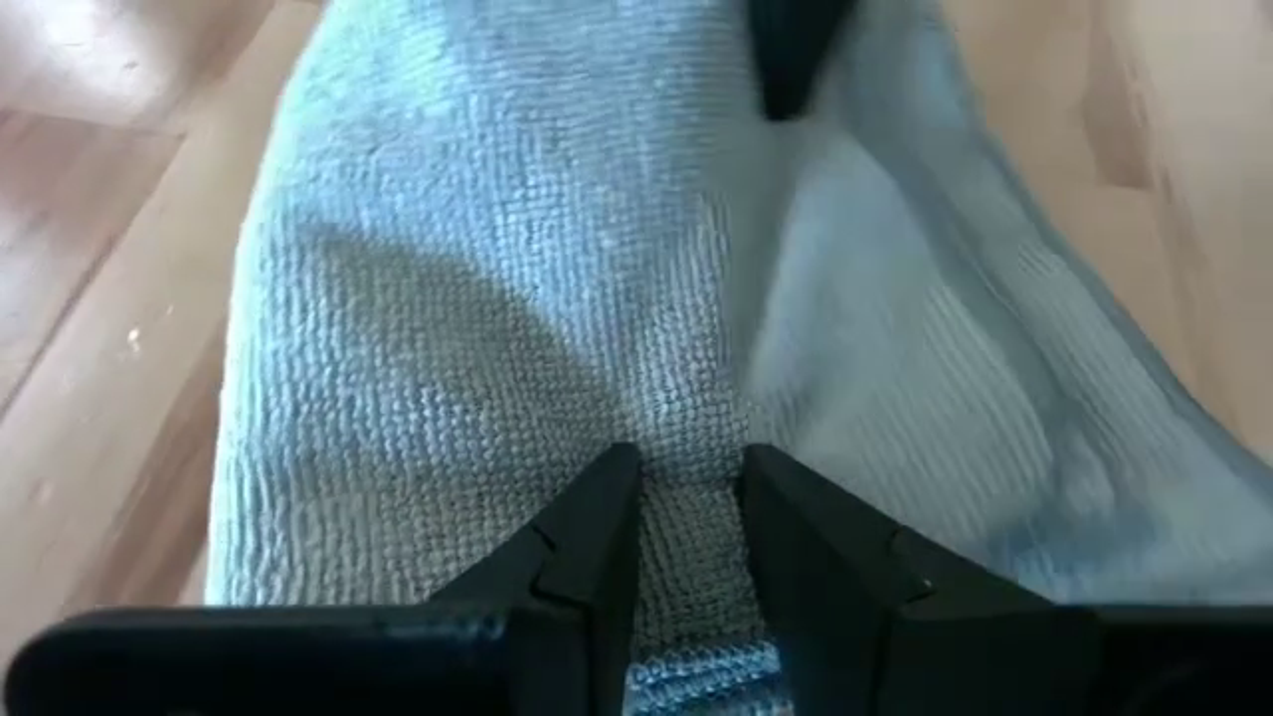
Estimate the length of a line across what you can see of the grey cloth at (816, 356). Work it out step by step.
True span ≈ 16.8 cm
Endpoints: (229, 356), (1156, 356)
Apparent span = 1156 - 229 = 927 px
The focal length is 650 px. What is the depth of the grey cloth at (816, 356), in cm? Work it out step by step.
Distance from the camera = focal length * true span / apparent span = 650 * 16.8 / 927 = 11.8 cm
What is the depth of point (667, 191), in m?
0.127
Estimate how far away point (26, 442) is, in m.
0.107
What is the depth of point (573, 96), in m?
0.136
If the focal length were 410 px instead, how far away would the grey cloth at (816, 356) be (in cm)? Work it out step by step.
Distance from the camera = focal length * true span / apparent span = 410 * 16.8 / 927 = 7.4 cm
